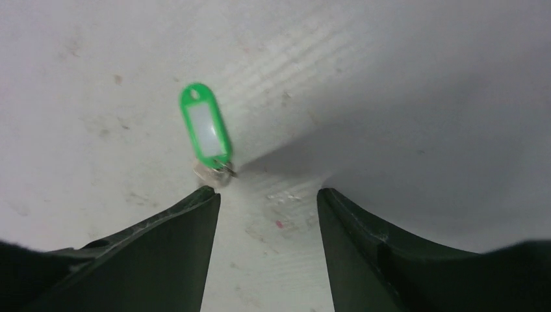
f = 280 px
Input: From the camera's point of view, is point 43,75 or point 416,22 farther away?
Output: Point 43,75.
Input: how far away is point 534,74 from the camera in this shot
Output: 10.6 cm.
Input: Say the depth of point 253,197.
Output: 16.8 cm.
